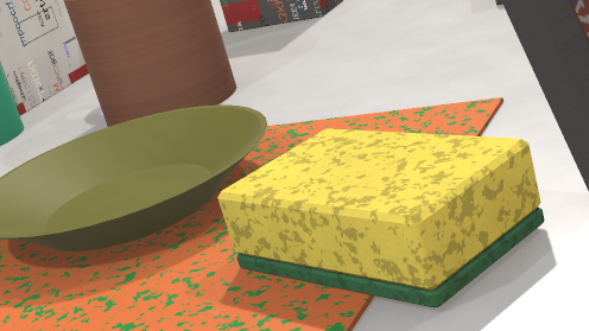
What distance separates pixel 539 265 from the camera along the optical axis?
361 mm

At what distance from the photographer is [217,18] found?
0.918 metres

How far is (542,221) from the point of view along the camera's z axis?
15.03 inches

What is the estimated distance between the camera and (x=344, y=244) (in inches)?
14.34

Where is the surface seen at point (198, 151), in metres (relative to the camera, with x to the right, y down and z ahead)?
(-0.048, -0.007, 0.546)

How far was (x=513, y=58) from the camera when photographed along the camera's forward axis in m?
0.583

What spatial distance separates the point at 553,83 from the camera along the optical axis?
0.223m

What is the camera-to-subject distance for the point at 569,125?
8.85 inches

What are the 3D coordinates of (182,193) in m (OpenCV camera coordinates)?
(-0.047, 0.012, 0.449)

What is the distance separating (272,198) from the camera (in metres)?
0.385

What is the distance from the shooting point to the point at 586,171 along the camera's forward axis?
0.227 meters
